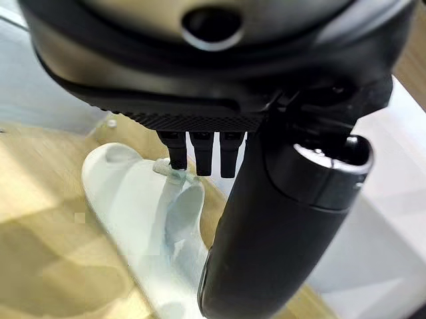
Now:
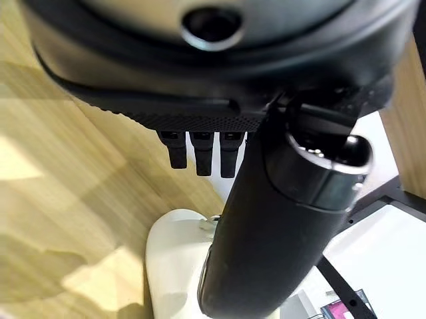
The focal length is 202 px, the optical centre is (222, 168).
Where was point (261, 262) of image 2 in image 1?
on the gripper
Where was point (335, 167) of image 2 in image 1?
on the gripper
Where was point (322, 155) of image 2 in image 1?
on the gripper
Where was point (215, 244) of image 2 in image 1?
on the gripper
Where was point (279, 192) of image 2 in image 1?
on the gripper
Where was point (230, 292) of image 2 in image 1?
on the gripper
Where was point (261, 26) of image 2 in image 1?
on the gripper
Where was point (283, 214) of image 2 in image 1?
on the gripper
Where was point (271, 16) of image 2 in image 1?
on the gripper
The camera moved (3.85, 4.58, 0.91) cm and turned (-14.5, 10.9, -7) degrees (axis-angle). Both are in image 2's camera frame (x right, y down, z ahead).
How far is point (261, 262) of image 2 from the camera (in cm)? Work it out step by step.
In image 1: it moves with the camera, so can't triangulate
Depth by eye ≈ 7.4 cm
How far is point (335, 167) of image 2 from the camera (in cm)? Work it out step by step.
In image 1: it moves with the camera, so can't triangulate
Depth by eye ≈ 5.2 cm
